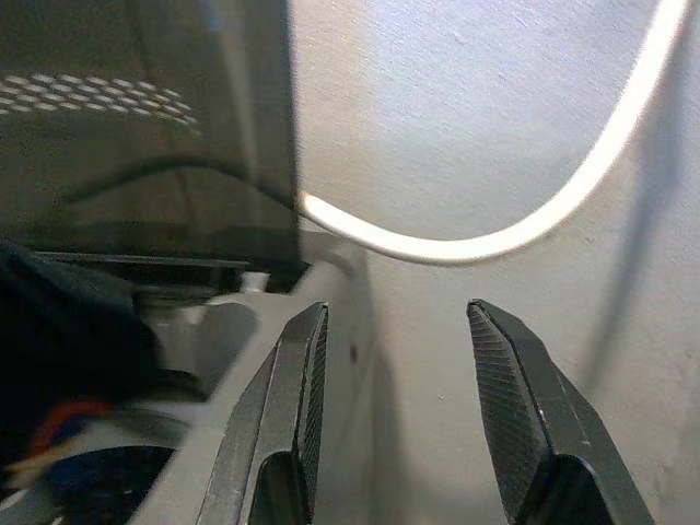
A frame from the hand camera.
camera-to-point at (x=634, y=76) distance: 10.8 in
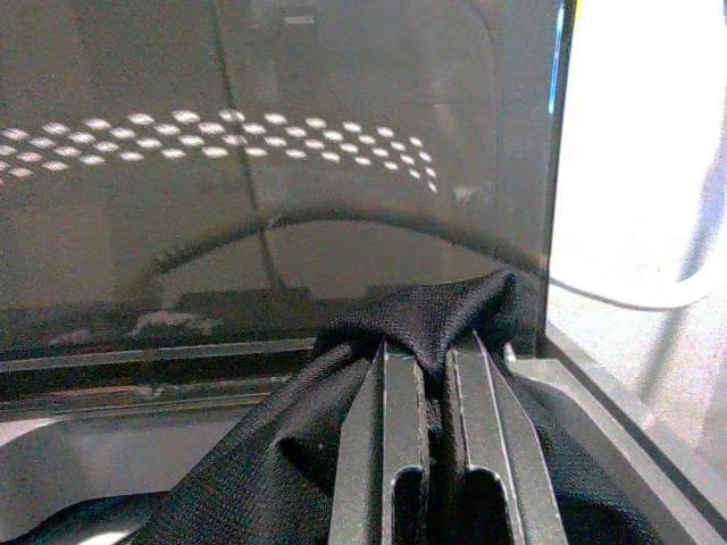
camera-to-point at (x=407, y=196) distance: 10.3 in
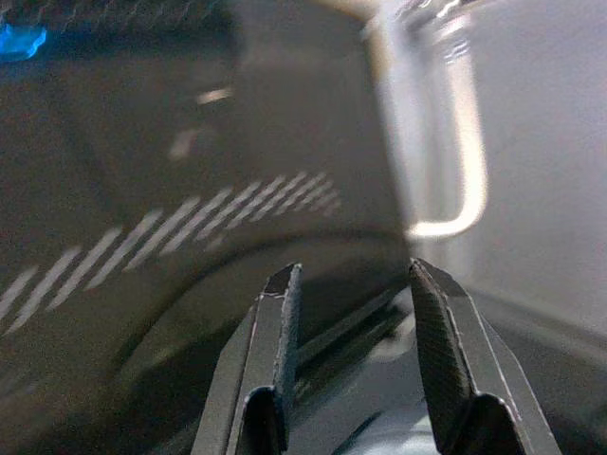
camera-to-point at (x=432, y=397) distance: 3.2 in
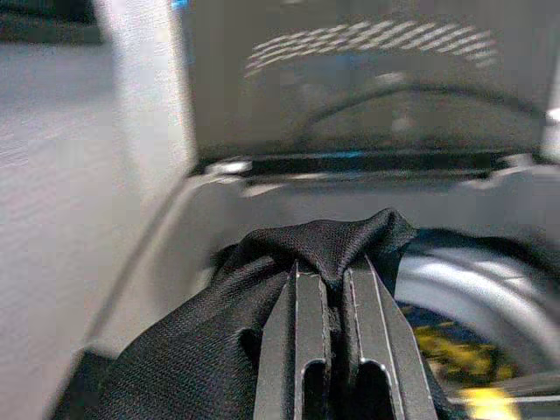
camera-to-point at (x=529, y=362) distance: 15.9 in
